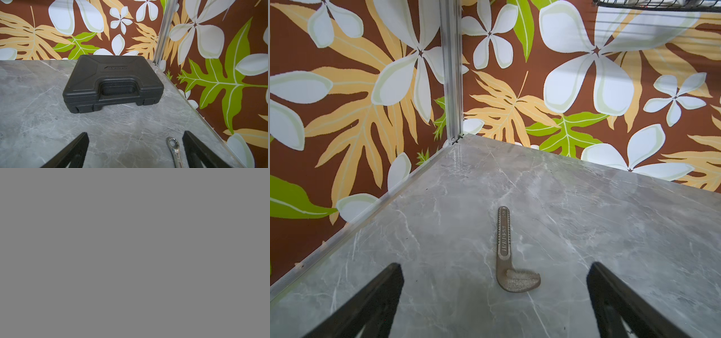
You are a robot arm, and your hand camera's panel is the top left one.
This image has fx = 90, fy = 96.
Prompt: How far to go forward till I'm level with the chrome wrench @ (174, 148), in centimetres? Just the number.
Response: 5.2

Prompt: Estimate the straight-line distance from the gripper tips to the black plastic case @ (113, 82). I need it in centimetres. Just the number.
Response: 16.1

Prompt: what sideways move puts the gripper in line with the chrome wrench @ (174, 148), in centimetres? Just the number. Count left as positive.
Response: -8.2

